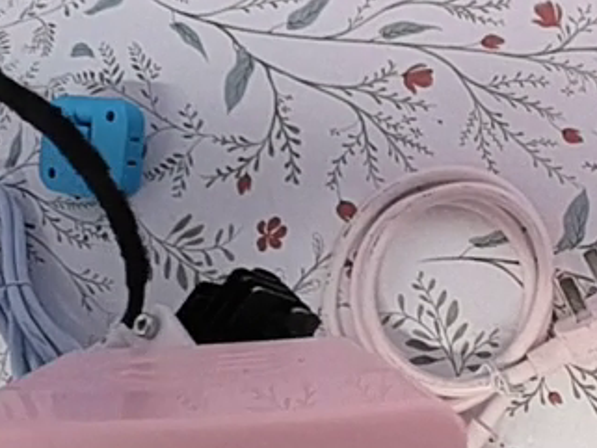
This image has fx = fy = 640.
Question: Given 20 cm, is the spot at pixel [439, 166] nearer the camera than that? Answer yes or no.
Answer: no

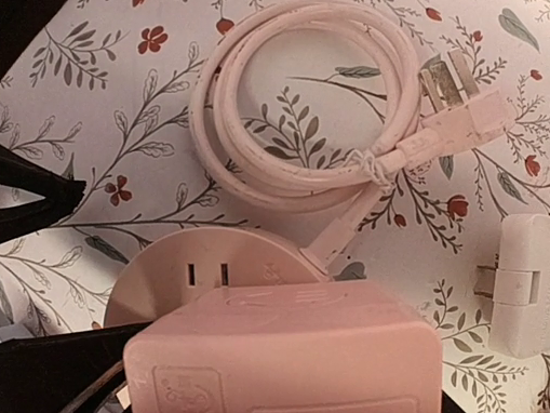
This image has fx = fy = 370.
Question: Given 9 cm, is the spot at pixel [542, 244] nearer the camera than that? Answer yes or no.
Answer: no

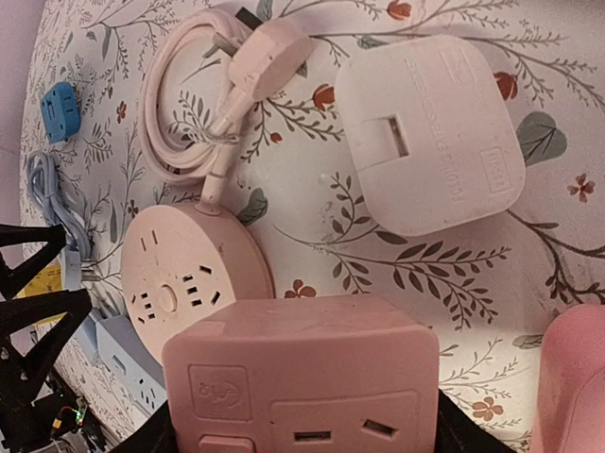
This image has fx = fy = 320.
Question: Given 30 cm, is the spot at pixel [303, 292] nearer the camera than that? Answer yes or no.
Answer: yes

